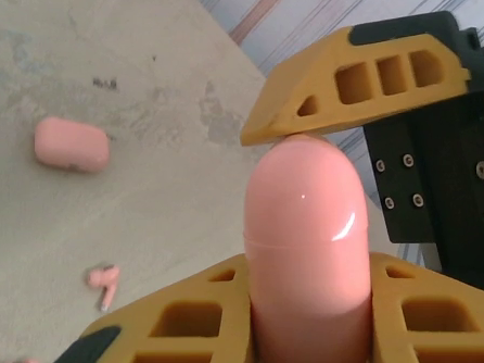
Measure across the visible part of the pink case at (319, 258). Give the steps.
True size ≈ 1.9 cm
Opposite edges: (249, 262), (368, 256)
Apparent size = √((368 - 249)² + (262 - 256)²) = 119 px
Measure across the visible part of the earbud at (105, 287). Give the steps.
True size ≈ 2.0 cm
Opposite edges: (88, 284), (116, 290)
Apparent size = √((116 - 88)² + (290 - 284)²) = 29 px
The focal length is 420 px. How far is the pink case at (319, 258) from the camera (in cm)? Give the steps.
Distance from the camera = focal length · true size / apparent size = 420 · 1.9 / 119 = 6.7 cm
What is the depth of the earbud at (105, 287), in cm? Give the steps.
Distance from the camera = focal length · true size / apparent size = 420 · 2.0 / 29 = 29.0 cm
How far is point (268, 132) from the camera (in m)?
0.103
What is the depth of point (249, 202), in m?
0.069
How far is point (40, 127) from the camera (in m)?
0.353
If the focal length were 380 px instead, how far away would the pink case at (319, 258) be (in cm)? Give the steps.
Distance from the camera = focal length · true size / apparent size = 380 · 1.9 / 119 = 6.1 cm
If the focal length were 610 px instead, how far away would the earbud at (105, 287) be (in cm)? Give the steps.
Distance from the camera = focal length · true size / apparent size = 610 · 2.0 / 29 = 42.1 cm
